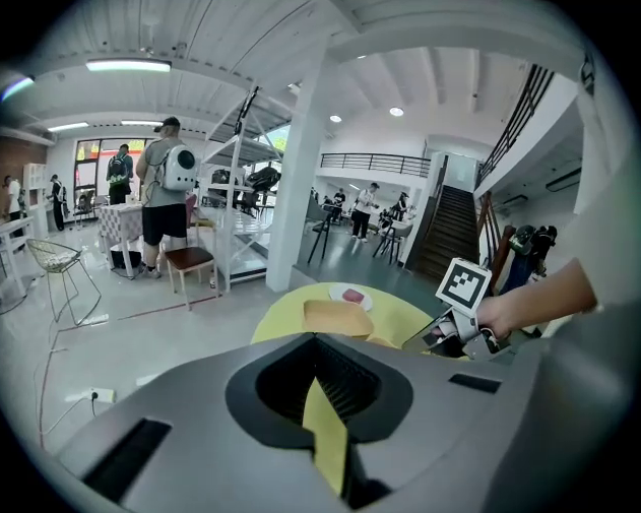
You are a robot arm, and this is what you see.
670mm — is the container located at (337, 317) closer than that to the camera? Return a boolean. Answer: true
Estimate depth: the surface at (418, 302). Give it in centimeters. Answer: I'd say 146.2cm.
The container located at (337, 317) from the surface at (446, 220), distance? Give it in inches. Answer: About 172.2in, straight-line.
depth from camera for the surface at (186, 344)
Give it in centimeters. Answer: Estimated at 75.6cm.
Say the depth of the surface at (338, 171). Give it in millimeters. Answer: It's 6642mm away.
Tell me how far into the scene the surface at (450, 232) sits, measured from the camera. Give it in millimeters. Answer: That's 2913mm.
